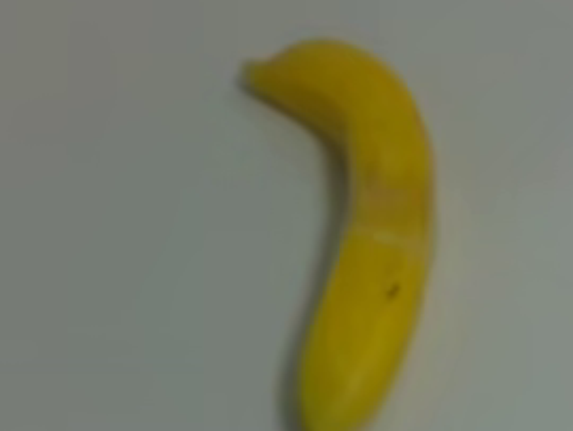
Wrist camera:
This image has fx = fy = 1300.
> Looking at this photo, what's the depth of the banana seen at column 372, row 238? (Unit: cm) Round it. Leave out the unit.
45
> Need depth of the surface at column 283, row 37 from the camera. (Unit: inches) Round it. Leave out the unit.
21
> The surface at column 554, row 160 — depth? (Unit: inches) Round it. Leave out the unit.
19
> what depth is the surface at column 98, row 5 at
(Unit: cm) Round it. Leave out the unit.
56
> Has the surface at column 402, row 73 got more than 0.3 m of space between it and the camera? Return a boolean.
True
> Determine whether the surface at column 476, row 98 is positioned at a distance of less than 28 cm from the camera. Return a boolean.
False
